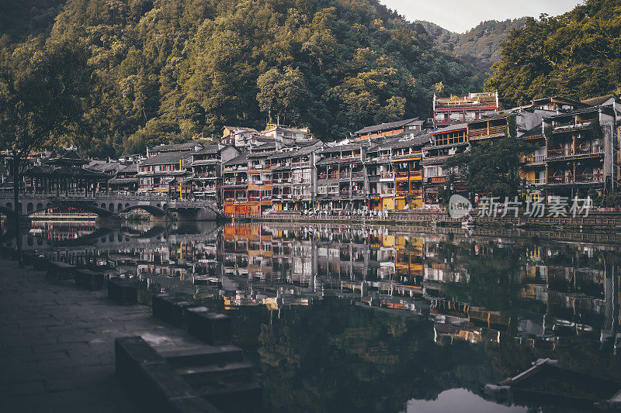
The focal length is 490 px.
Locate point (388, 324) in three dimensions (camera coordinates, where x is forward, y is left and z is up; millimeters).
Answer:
(13547, -2158, -3264)

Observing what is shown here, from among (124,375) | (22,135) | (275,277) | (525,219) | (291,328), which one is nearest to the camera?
(124,375)

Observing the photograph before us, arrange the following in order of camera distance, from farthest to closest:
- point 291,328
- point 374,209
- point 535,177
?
point 374,209 > point 535,177 > point 291,328

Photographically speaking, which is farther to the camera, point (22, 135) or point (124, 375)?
point (22, 135)

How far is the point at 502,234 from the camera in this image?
46.7 metres

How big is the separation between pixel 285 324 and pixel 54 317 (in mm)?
5747

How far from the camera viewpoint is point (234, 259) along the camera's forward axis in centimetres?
2859

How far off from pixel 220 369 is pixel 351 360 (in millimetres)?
3490

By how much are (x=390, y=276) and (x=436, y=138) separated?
167 feet

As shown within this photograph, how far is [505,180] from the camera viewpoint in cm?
5225

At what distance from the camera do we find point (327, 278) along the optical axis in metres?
21.5

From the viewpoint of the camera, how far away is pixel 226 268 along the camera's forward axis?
24719mm

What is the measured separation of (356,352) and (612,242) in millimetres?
33531

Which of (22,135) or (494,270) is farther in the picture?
(22,135)

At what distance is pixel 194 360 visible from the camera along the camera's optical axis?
840 cm

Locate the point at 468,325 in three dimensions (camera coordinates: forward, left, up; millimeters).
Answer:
(13289, -4286, -3223)

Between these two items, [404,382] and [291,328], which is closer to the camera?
[404,382]

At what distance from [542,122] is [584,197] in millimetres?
11037

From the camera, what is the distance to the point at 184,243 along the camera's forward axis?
137 feet

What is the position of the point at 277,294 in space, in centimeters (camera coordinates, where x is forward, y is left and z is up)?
(1766, 119, -316)

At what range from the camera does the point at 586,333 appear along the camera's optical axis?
12.2 meters

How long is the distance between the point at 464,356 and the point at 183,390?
274 inches

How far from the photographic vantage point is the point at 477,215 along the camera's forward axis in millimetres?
55219
